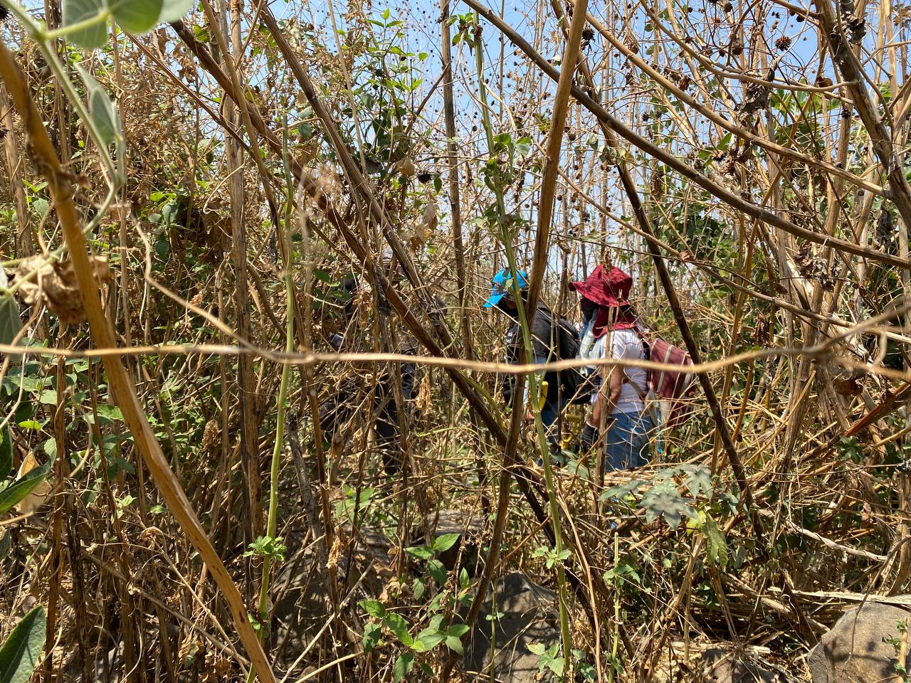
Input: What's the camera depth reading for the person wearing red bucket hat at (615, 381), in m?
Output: 4.60
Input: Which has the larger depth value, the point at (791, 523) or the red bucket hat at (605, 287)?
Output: red bucket hat at (605, 287)
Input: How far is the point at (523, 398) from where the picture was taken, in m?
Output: 2.67
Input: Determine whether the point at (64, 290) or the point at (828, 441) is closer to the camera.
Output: point at (64, 290)
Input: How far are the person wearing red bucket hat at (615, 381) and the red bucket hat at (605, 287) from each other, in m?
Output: 0.69
